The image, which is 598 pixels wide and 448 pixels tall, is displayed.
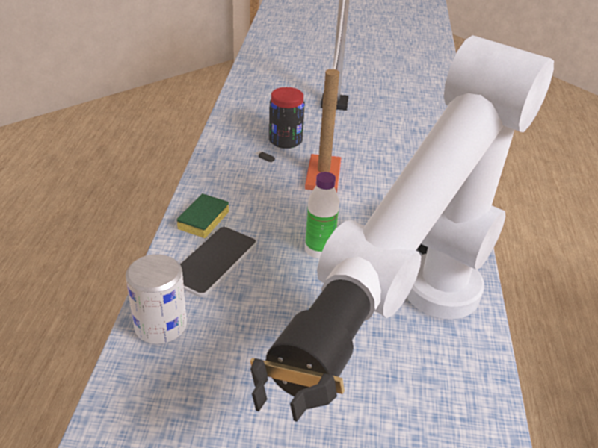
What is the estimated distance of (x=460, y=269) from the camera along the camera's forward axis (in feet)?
3.042

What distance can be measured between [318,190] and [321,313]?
1.105ft

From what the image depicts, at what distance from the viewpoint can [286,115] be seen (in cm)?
125.7

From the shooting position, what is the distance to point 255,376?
65.0 centimetres

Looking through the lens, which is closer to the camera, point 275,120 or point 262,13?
point 275,120

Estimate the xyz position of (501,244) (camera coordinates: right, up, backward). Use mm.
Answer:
(821, -83, -2589)

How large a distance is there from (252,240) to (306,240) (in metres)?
0.092

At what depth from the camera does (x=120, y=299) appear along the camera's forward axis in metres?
2.247

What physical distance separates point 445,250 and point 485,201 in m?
0.093

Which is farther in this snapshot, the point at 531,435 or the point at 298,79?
the point at 531,435

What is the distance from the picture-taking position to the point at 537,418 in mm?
1945

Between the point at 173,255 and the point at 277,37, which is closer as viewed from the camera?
the point at 173,255

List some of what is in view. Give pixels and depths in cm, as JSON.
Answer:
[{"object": "bottle", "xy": [321, 214], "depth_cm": 99.6}, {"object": "sponge", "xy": [202, 216], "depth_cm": 108.7}, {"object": "phone", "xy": [214, 260], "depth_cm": 102.5}, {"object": "can", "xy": [157, 298], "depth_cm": 83.5}]

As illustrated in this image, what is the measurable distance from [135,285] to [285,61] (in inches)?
38.07

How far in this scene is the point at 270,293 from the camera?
98.4 centimetres

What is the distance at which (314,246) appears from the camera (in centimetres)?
103.9

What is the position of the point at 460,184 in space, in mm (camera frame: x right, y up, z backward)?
(198, 49, -783)

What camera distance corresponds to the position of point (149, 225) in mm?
2573
